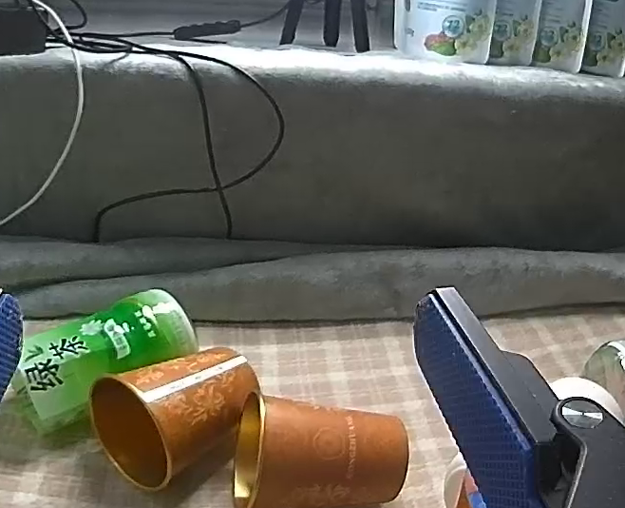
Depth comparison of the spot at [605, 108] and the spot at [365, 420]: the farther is the spot at [605, 108].
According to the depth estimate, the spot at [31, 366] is 30cm from the camera.
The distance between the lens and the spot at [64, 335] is 33cm.
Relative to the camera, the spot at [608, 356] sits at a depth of 34cm.
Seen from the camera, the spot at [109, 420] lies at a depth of 32cm.
